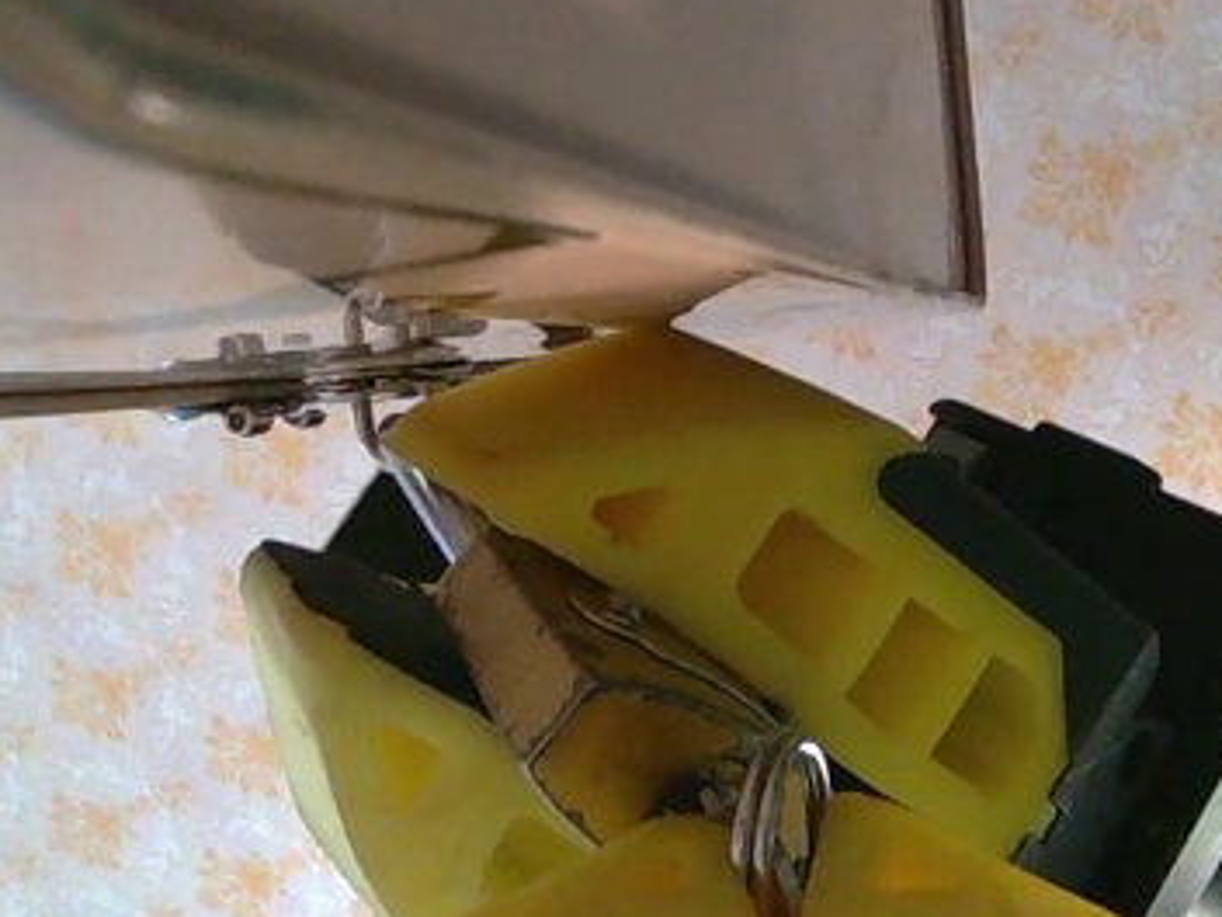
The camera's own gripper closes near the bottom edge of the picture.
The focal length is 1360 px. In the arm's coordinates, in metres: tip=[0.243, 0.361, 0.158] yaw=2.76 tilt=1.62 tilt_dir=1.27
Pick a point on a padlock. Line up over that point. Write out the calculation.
Padlock: pixel (574, 692)
Where the gripper would land: right of the image
Gap right in the image ≈ -0.019 m
Gap up in the image ≈ -0.003 m
Image right, in the arm's axes = (cos(yaw), sin(yaw)) = (cos(2.76), sin(2.76)) = (-0.928, 0.372)
Image up, in the arm's axes = (-sin(yaw), cos(yaw)) = (-0.372, -0.928)
Move = gap right × image right + gap up × image up = -0.019 × (-0.928, 0.372) + (-0.003) × (-0.372, -0.928) = (0.019, -0.004) m
Goal = tip + move = (0.243, 0.361) + (0.019, -0.004) = (0.262, 0.357) m
Distance to move = √(0.019² + (-0.004)²) = 0.019 m
Lined up before the move (within 0.02 m)? 0.019 < 0.02, so yes
